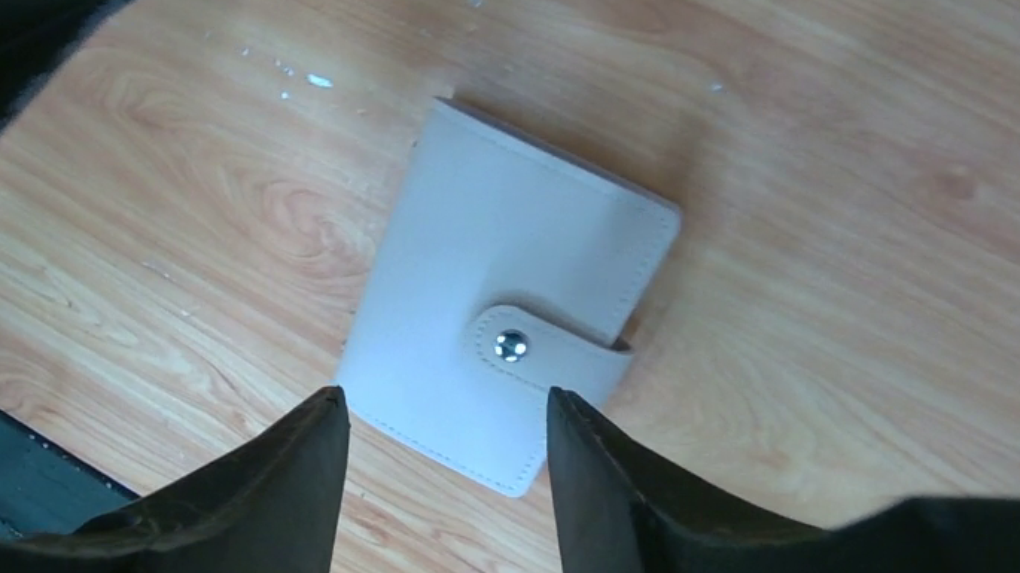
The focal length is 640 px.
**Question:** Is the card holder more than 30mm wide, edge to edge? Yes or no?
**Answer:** yes

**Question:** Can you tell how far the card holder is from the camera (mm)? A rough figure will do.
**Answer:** Measured from the camera, the card holder is 177mm away.

